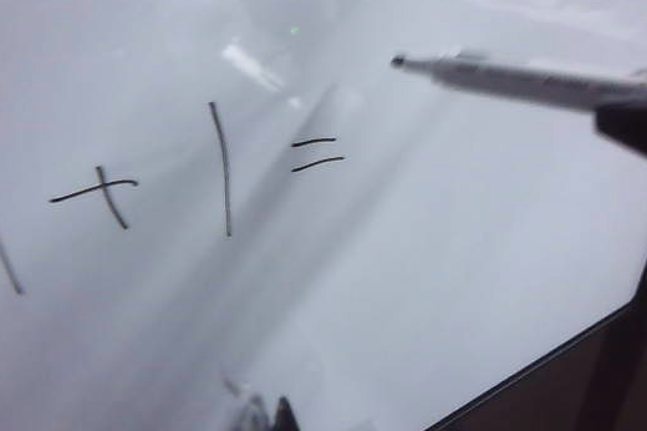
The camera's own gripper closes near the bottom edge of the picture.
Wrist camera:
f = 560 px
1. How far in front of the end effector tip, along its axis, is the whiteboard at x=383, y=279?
225 millimetres
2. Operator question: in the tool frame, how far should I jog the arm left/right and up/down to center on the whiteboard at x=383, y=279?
47 millimetres to the right, 144 millimetres down
